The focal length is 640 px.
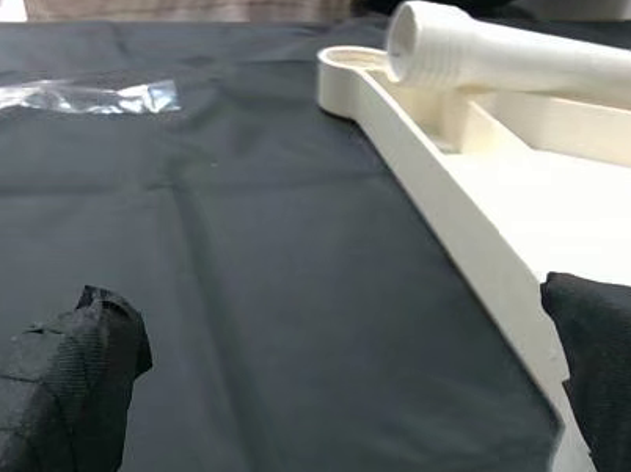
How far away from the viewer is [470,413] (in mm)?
204

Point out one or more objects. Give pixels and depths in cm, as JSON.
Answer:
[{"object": "loose cream threaded leg", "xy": [550, 57], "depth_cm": 35.4}]

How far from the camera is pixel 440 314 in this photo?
0.246m

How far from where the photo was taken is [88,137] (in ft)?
1.168

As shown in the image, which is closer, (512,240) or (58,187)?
(512,240)

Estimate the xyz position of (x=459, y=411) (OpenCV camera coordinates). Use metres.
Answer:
(0.046, 0.057, 0.204)

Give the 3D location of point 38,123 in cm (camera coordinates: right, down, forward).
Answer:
(-16.2, -6.6, 36.8)

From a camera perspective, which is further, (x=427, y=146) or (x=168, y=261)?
(x=427, y=146)

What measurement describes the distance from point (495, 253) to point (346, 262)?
0.063 m

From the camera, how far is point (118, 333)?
90mm

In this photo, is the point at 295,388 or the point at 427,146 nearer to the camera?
the point at 295,388

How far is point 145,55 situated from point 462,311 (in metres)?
0.347

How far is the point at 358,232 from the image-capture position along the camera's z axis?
292mm

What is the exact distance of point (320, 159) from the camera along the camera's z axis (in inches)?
13.95

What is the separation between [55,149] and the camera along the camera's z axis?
34.0 cm

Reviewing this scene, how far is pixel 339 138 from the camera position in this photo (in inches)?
14.91

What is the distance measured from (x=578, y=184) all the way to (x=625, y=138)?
0.169 feet

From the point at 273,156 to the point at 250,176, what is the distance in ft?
0.091
